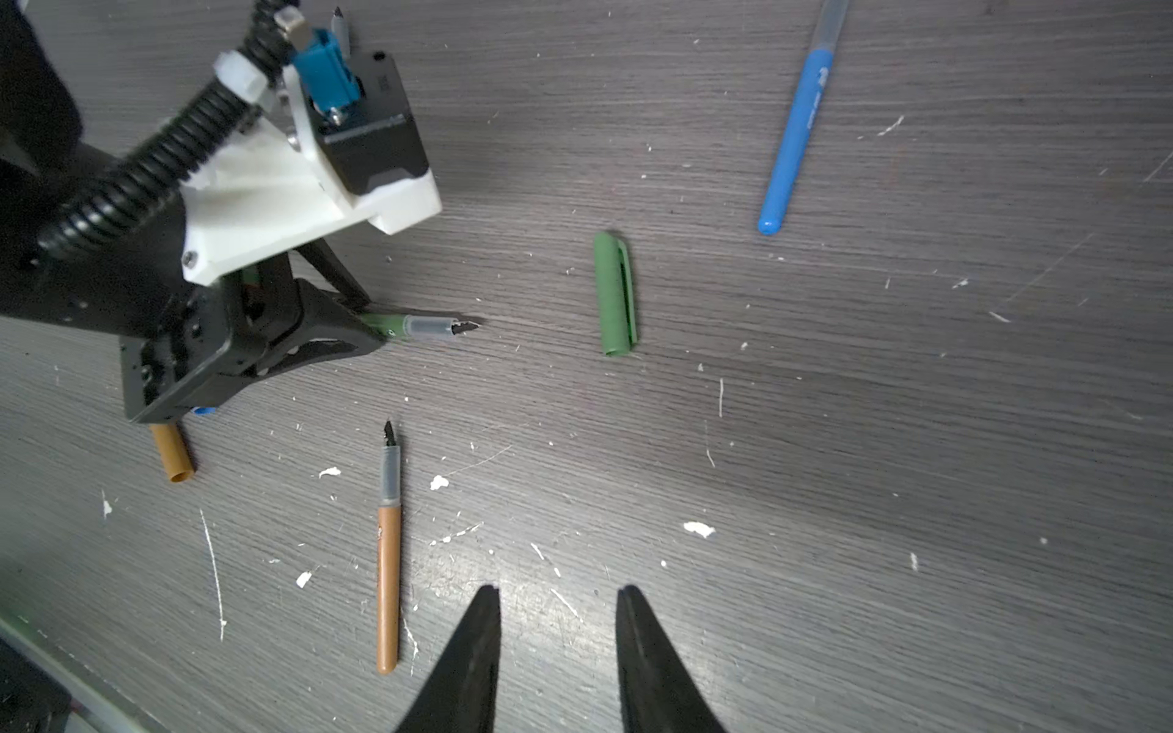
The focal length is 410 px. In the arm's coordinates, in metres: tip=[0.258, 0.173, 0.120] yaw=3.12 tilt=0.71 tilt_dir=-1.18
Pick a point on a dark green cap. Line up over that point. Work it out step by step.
Dark green cap: at (614, 295)
Where the gripper would land: (630, 521)
Offset right in the image ≈ -0.001 m
Offset up in the image ≈ 0.102 m
Image right, in the arm's axes = (cos(yaw), sin(yaw)) = (cos(3.12), sin(3.12)) = (-1.000, 0.022)
Image up, in the arm's axes = (-sin(yaw), cos(yaw)) = (-0.022, -1.000)
Move = offset right · image right + offset up · image up = -0.001 · (-1.000, 0.022) + 0.102 · (-0.022, -1.000) = (-0.001, -0.102) m
Target = tip + move = (0.258, 0.173) + (-0.001, -0.102) = (0.257, 0.071) m
Length of the move = √((-0.001)² + (-0.102)²) = 0.102 m
Lined up before moving (within 0.02 m)? 0.102 ≥ 0.02, so no
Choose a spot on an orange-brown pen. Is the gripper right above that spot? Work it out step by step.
Orange-brown pen: at (388, 590)
Where the gripper would land: (630, 521)
Offset right in the image ≈ -0.127 m
Offset up in the image ≈ -0.037 m
Image right, in the arm's axes = (cos(yaw), sin(yaw)) = (cos(3.12), sin(3.12)) = (-1.000, 0.022)
Image up, in the arm's axes = (-sin(yaw), cos(yaw)) = (-0.022, -1.000)
Move = offset right · image right + offset up · image up = -0.127 · (-1.000, 0.022) + (-0.037) · (-0.022, -1.000) = (0.128, 0.034) m
Target = tip + move = (0.258, 0.173) + (0.128, 0.034) = (0.386, 0.207) m
Length of the move = √(0.128² + 0.034²) = 0.132 m
Lined up (within 0.02 m)? 0.132 ≥ 0.02, so no
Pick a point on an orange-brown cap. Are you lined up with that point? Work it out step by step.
Orange-brown cap: at (171, 454)
Where the gripper would land: (630, 521)
Offset right in the image ≈ -0.304 m
Offset up in the image ≈ 0.030 m
Image right, in the arm's axes = (cos(yaw), sin(yaw)) = (cos(3.12), sin(3.12)) = (-1.000, 0.022)
Image up, in the arm's axes = (-sin(yaw), cos(yaw)) = (-0.022, -1.000)
Move = offset right · image right + offset up · image up = -0.304 · (-1.000, 0.022) + 0.030 · (-0.022, -1.000) = (0.303, -0.037) m
Target = tip + move = (0.258, 0.173) + (0.303, -0.037) = (0.561, 0.136) m
Length of the move = √(0.303² + (-0.037)²) = 0.305 m
Lined up (within 0.02 m)? 0.305 ≥ 0.02, so no
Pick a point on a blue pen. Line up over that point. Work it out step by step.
Blue pen: at (796, 127)
Where the gripper would land: (630, 521)
Offset right in the image ≈ 0.084 m
Offset up in the image ≈ 0.168 m
Image right, in the arm's axes = (cos(yaw), sin(yaw)) = (cos(3.12), sin(3.12)) = (-1.000, 0.022)
Image up, in the arm's axes = (-sin(yaw), cos(yaw)) = (-0.022, -1.000)
Move = offset right · image right + offset up · image up = 0.084 · (-1.000, 0.022) + 0.168 · (-0.022, -1.000) = (-0.088, -0.166) m
Target = tip + move = (0.258, 0.173) + (-0.088, -0.166) = (0.170, 0.007) m
Length of the move = √((-0.088)² + (-0.166)²) = 0.188 m
Lined up before moving (within 0.02 m)? 0.188 ≥ 0.02, so no
